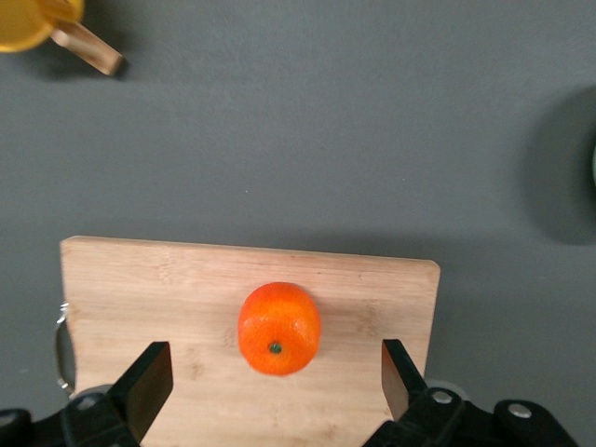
Is the wooden cutting board seen at x=135, y=293 beyond where the jaws end up after a 40 centimeters advance along their pointing direction? (yes/no)
no
With respect to the gripper, is the wooden cutting board seen at x=135, y=293 located on the left or on the right?
left
